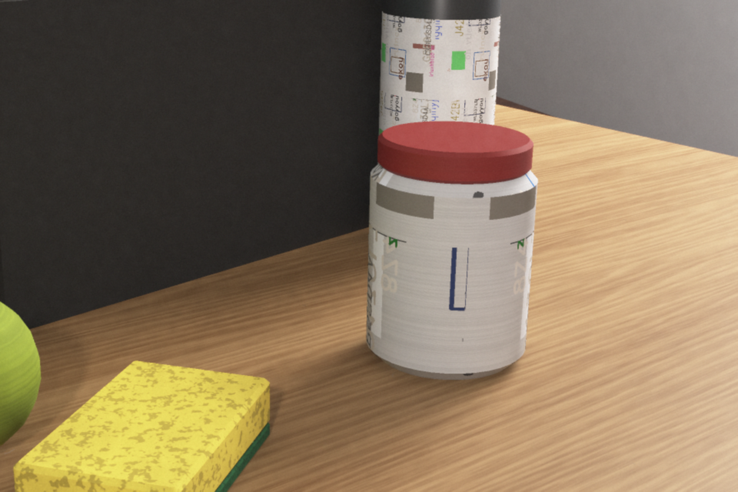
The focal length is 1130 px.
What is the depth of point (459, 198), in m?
0.517
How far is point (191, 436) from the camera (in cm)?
43.2
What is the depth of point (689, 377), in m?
0.561
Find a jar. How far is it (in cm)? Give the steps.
Position in the image: (450, 248)
Edges: (448, 379), (455, 122)
Span in pixels = sqrt((455 - 448)^2 + (379 - 122)^2) = 257 px
Real span: about 12.9 cm
Distance from the camera = focal length * real span / span in pixels = 1130 * 12.9 / 257 = 56.7 cm
